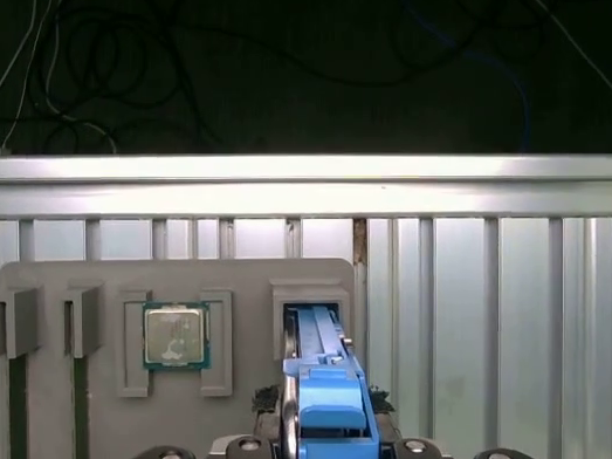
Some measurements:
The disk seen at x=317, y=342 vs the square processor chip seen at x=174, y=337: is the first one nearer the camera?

Yes.

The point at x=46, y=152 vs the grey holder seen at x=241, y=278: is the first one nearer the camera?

No.

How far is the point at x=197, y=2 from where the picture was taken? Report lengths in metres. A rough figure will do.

Its depth is about 1.08 metres.

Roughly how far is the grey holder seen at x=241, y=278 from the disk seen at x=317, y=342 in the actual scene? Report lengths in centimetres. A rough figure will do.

About 10 centimetres, straight-line.

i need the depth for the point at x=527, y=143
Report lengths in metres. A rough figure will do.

About 1.15 metres from the camera.

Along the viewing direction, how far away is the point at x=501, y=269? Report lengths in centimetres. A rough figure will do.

I'd estimate 29 centimetres.

